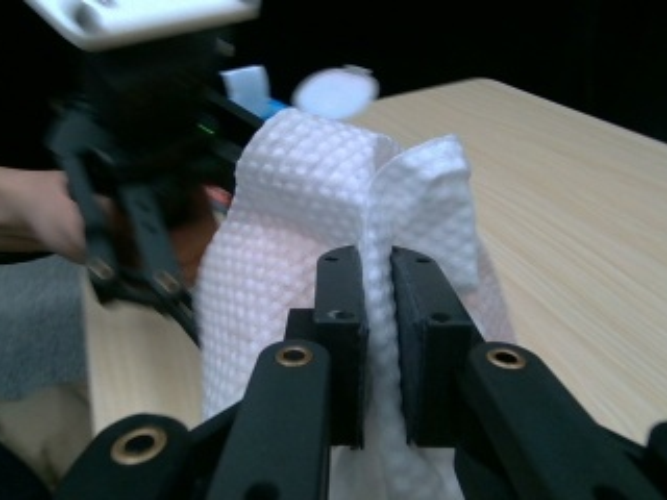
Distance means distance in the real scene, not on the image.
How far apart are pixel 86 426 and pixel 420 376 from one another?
0.349 metres

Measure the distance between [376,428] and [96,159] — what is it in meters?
0.152

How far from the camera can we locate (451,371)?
0.244ft

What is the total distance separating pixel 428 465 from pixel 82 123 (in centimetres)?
17.6

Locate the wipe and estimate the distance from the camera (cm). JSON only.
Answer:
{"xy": [303, 209], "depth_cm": 11.8}

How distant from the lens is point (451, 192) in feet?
0.348

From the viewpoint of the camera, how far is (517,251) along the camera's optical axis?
1.188 ft

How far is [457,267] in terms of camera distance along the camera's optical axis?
116mm

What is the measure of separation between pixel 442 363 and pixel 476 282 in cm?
5.1

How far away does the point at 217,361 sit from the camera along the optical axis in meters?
0.128

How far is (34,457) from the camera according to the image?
0.315 m

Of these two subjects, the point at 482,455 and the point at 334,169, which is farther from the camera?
the point at 334,169

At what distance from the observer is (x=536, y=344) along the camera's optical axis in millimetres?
285

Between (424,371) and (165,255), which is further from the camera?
(165,255)

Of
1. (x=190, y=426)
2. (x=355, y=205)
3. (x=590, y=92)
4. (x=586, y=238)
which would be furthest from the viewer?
(x=590, y=92)

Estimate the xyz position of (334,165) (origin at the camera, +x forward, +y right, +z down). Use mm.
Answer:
(115, 0, -21)

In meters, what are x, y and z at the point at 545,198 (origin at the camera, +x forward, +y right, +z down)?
(0.422, 0.196, -0.047)

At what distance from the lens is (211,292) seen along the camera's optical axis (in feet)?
0.432
